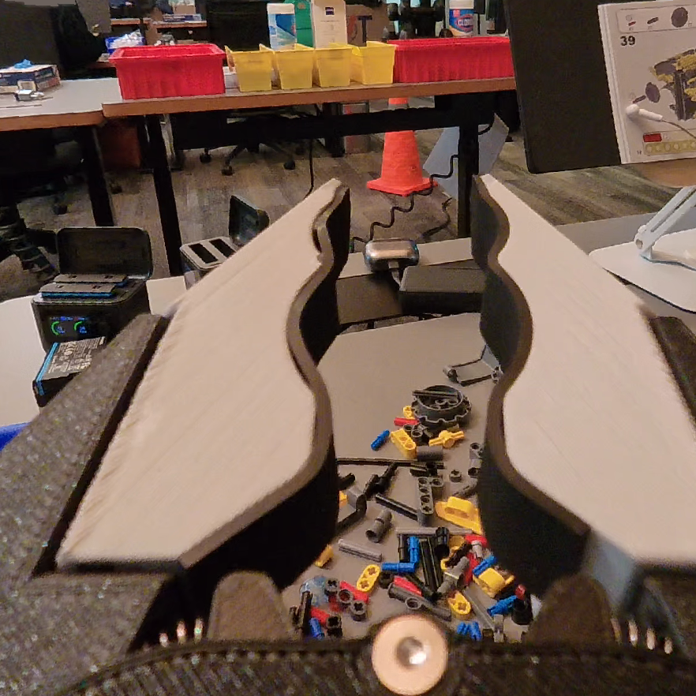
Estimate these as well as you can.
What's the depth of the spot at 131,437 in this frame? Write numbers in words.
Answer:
Eighty-one millimetres
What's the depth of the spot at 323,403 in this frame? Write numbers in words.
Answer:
Eighty-three millimetres
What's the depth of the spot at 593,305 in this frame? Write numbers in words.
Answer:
Ninety-three millimetres
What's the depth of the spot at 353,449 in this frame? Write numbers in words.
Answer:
Four hundred thirteen millimetres
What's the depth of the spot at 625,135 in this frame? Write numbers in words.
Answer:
Four hundred fifty millimetres
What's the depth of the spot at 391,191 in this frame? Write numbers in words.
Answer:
Three thousand three hundred eighty-nine millimetres
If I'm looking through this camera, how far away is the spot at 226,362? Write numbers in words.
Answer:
Ninety millimetres
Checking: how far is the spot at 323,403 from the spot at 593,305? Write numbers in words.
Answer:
Forty-four millimetres
